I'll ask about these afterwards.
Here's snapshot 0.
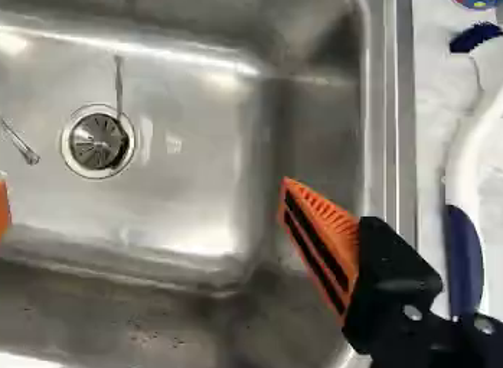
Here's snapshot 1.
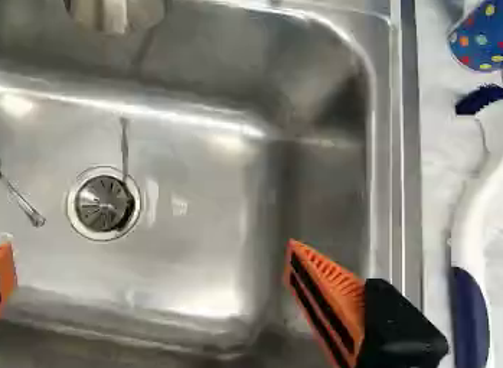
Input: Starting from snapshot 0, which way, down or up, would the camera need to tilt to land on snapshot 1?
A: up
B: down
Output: A
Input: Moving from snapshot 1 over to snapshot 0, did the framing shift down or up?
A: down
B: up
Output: A
